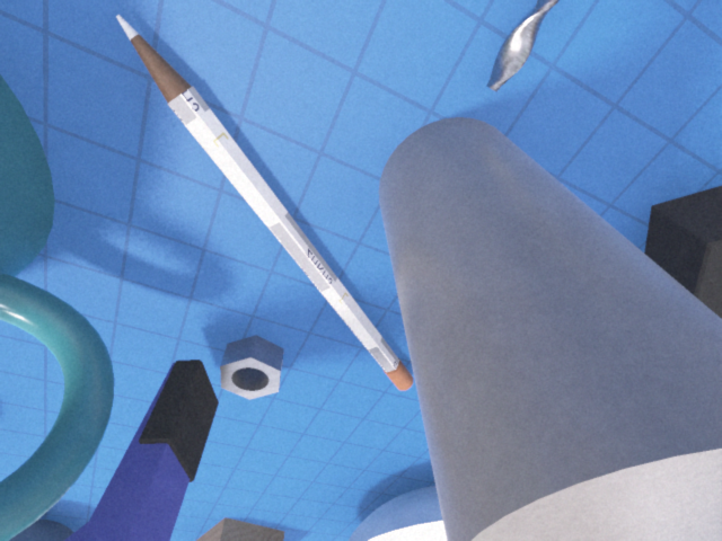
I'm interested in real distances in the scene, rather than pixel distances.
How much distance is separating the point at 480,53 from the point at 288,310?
0.09 m

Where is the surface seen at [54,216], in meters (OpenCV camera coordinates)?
(-0.081, -0.014, 0.100)

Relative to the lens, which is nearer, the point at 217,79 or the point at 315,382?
the point at 217,79

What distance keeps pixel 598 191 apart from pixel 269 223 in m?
0.09

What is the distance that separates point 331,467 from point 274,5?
18.4 cm

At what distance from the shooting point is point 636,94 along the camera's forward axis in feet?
0.29

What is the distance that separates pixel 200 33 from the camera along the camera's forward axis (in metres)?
0.08

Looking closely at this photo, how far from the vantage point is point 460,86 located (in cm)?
8.6

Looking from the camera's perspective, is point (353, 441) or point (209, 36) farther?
point (353, 441)

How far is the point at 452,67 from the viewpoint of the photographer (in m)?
0.08

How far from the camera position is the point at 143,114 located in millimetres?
86

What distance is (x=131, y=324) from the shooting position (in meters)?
0.12

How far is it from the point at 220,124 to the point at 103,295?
0.229 ft

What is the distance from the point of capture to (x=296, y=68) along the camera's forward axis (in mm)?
82

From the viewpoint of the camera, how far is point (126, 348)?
5.10 inches

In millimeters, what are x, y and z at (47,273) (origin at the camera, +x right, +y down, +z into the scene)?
(-91, 1, 110)

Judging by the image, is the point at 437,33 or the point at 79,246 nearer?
the point at 437,33
